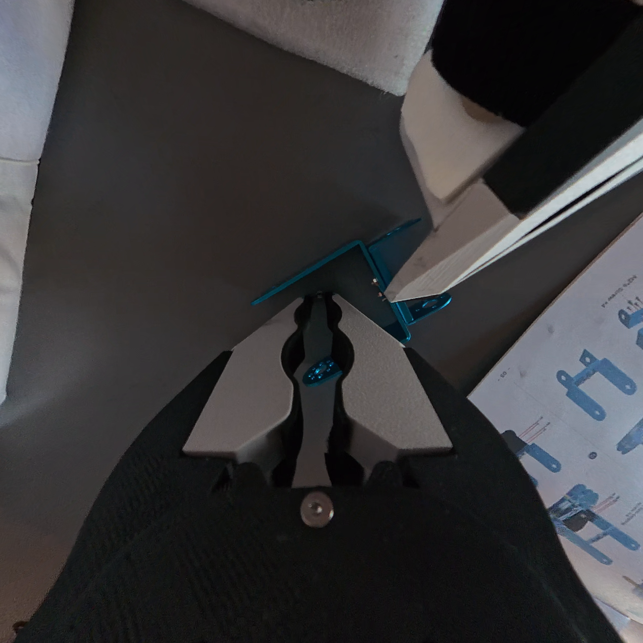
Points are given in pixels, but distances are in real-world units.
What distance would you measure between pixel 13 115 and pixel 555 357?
11.43 inches

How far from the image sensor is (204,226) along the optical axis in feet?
0.471

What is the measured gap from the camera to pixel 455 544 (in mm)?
46

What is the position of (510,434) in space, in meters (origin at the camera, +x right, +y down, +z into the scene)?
(0.119, 0.071, 0.169)

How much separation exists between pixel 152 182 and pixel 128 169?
0.013 m

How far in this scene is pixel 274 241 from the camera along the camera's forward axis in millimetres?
145

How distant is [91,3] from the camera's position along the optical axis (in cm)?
11.5

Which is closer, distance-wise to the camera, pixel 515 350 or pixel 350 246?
pixel 350 246

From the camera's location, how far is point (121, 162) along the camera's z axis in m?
0.134

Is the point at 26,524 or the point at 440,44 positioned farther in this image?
the point at 26,524

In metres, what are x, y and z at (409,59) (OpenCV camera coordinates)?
(0.036, -0.106, 0.109)

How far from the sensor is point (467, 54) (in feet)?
0.205

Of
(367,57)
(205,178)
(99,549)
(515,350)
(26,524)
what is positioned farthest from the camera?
(26,524)

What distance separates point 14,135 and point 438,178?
176mm

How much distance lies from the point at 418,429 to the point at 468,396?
0.118 m

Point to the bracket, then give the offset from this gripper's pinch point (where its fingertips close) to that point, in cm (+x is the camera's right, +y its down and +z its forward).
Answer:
(375, 269), offset (2.8, -1.2, -2.0)

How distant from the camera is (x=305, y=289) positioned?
15.3 centimetres

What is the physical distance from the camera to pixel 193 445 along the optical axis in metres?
0.065
